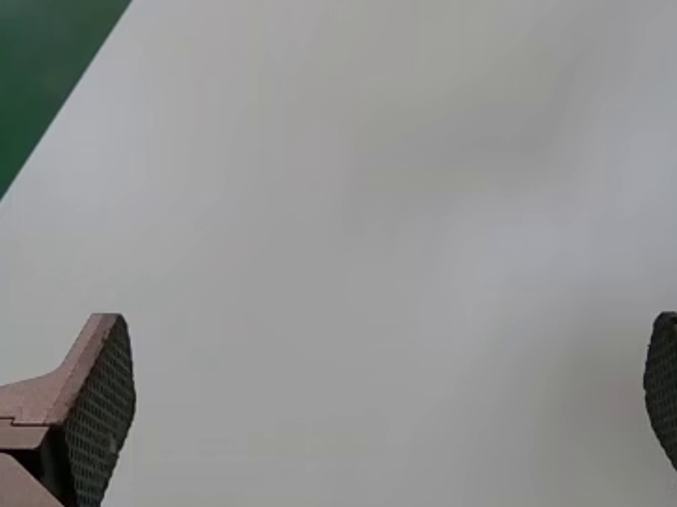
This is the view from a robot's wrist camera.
depth reading for pixel (541, 295) = 57.5 cm
lens-to-pixel (584, 23) distance = 71.4 cm
Euclidean distance pixel (403, 107) to pixel (97, 110) = 23.1 cm
pixel (663, 299) z-depth = 58.8 cm
pixel (232, 232) range from camera = 56.2 cm
pixel (53, 17) distance to camera = 63.0 cm
point-to-point distance pixel (584, 23)–pixel (53, 17) = 44.1 cm
pixel (97, 110) depth (from camera) = 59.5 cm
